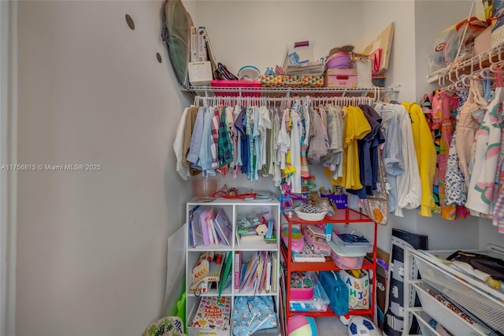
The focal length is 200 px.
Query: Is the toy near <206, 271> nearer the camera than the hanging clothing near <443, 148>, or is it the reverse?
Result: the hanging clothing
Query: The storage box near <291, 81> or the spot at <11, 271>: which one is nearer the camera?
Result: the spot at <11, 271>
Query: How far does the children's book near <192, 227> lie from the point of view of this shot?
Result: 1.31 metres
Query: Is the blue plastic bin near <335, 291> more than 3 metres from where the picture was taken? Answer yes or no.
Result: no
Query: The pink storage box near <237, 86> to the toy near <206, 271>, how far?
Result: 1.26 metres
